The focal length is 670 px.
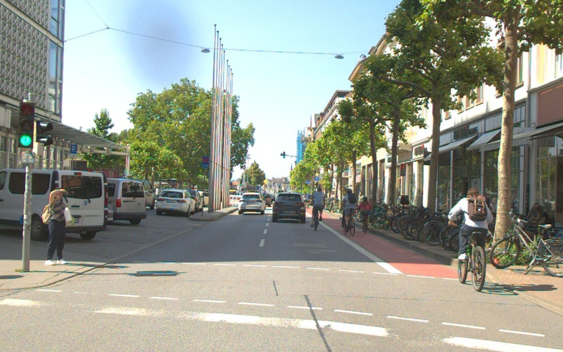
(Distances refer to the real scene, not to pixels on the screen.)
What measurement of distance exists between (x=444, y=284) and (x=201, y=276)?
435cm

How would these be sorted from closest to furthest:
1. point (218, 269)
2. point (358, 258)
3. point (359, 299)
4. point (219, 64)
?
point (359, 299), point (218, 269), point (358, 258), point (219, 64)

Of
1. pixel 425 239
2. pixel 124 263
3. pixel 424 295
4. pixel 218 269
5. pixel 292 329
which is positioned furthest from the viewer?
pixel 425 239

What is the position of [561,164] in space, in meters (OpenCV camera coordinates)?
(11.15, -0.45, 26.78)

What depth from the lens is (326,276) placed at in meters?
12.6

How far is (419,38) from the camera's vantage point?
1758cm

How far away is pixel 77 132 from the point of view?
3857 cm

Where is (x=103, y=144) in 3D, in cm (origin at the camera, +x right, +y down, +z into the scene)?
(-1223, -204, 4639)

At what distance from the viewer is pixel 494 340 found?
7.38 m

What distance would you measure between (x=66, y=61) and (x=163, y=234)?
19742 mm

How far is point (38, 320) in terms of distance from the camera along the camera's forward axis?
8112mm

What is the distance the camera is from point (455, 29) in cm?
1809

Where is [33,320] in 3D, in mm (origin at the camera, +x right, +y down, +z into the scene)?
(-2988, 1654, 8124)

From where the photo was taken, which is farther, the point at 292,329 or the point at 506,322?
the point at 506,322

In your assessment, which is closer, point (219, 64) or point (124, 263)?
point (124, 263)

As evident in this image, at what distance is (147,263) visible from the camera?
14.9m

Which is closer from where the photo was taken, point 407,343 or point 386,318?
point 407,343

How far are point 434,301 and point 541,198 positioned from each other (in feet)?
58.7

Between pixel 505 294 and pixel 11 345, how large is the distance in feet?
25.4

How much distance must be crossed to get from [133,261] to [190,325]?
8.06m

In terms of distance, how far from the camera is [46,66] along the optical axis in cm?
3718

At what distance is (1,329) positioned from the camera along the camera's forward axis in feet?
24.7

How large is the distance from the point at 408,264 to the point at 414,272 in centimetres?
174
